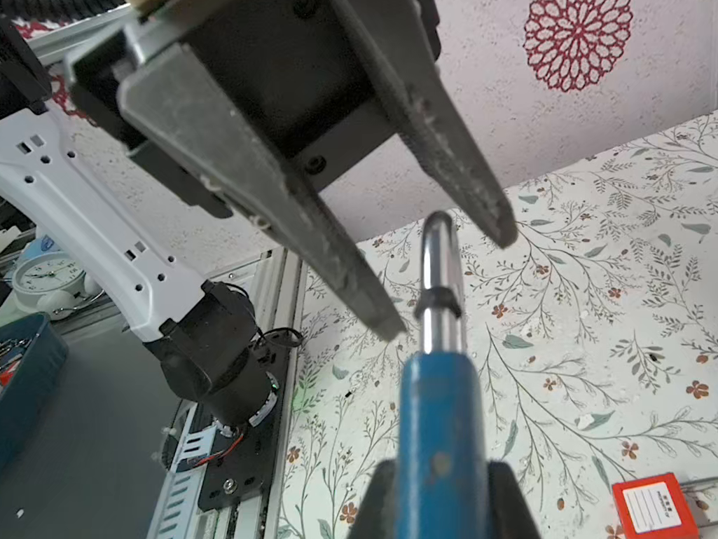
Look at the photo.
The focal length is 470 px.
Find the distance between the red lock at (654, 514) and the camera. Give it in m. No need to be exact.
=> 0.30 m
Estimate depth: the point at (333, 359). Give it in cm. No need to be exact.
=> 58 cm
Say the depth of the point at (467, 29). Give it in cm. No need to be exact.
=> 63 cm
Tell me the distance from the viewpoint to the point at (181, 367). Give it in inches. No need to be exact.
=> 19 in
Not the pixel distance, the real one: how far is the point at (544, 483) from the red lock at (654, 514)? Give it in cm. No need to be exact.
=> 8 cm
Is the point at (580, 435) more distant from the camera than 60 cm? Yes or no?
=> no
